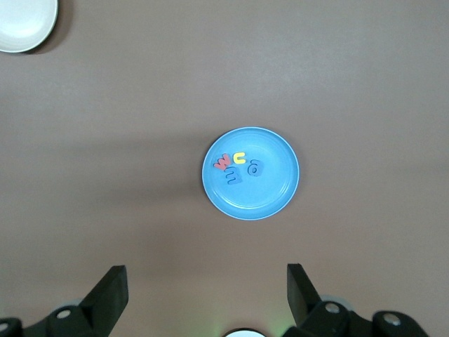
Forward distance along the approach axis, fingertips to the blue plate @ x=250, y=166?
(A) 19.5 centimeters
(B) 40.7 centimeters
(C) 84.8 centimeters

(B)

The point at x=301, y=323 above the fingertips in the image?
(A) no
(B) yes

(A)

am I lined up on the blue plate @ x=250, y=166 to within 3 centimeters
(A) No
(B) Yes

(A)

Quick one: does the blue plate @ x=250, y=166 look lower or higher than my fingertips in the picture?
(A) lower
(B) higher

(B)

